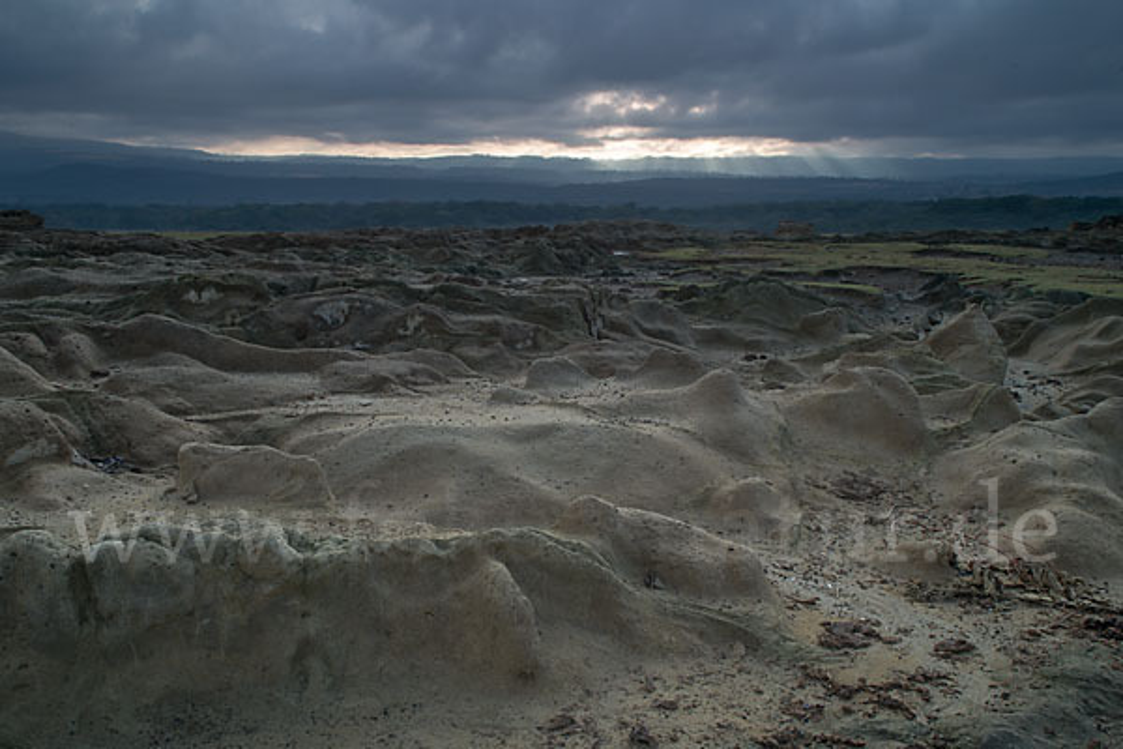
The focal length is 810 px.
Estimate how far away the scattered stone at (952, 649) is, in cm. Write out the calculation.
Edge pixels: (932, 651), (975, 645)
True size ≈ 23.0 cm
Size in pixels = √((975 − 932)² + (651 − 645)²) = 43 px
Depth = focal length × true size ÷ size in pixels = 810 × 23.0 ÷ 43 = 433.3 cm
